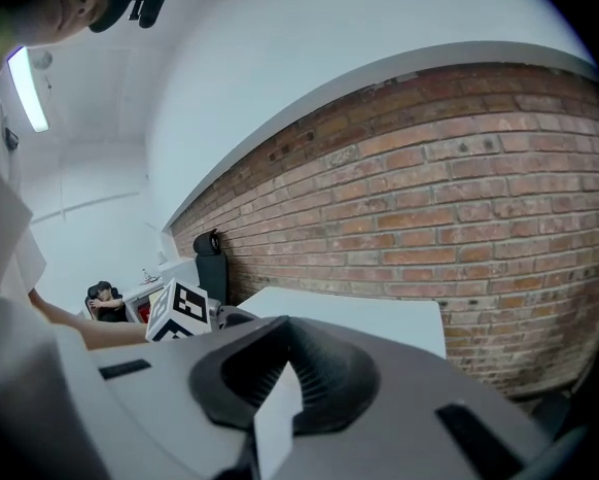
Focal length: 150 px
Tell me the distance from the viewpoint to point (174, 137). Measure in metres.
0.833 m.
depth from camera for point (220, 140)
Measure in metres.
0.549 m.
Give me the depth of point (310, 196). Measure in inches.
22.0 in.
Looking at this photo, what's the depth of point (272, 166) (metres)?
0.617 m.
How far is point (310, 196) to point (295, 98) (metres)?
0.319 m.
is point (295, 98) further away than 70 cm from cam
No.
